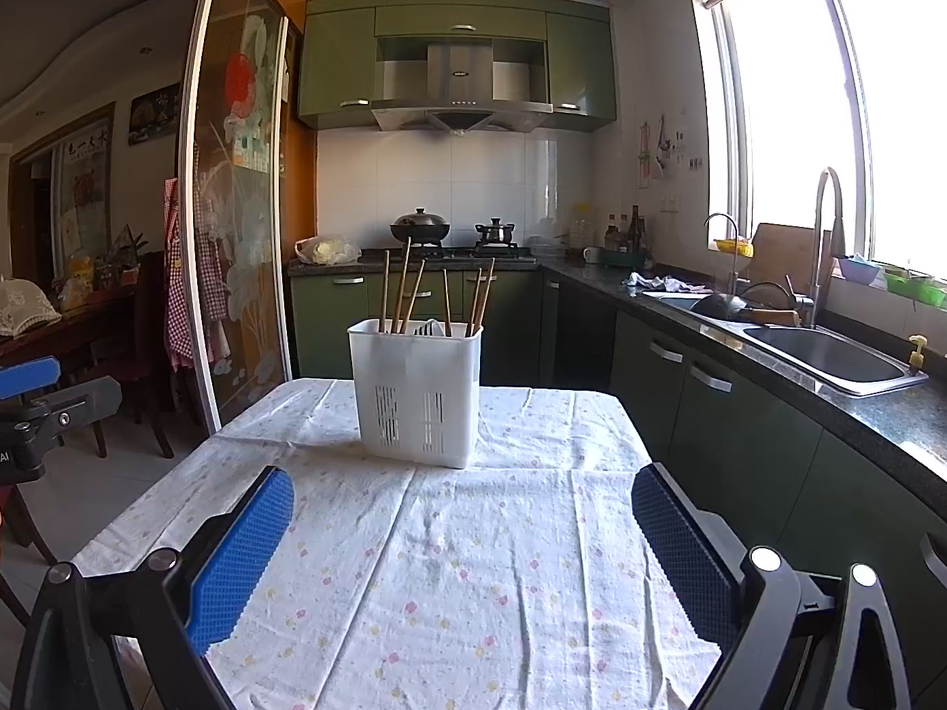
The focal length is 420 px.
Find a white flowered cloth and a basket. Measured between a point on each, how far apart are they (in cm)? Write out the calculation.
White flowered cloth: pixel (485, 624), depth: about 26.5 cm
Basket: pixel (417, 382), depth: about 44.7 cm
Gap across the image: about 18.3 cm
Depth gap = 44.7 - 26.5 = 18.2 cm
Distance = sqrt(gap across the image^2 + depth gap^2) = sqrt(18.3^2 + 18.2^2) = 25.8 cm
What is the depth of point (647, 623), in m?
0.248
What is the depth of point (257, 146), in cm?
151.9
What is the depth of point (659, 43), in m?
1.454
